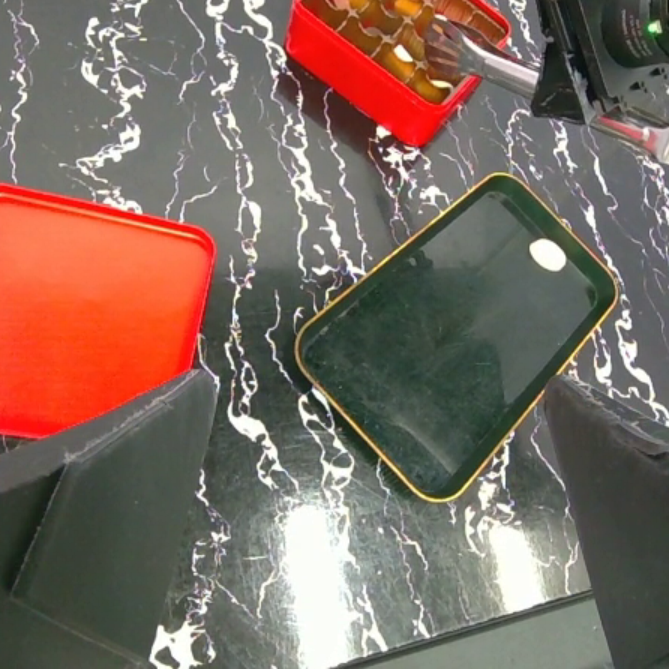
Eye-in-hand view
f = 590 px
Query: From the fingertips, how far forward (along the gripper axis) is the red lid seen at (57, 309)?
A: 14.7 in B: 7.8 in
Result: B
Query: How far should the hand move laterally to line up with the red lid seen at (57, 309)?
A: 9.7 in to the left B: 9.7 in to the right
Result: A
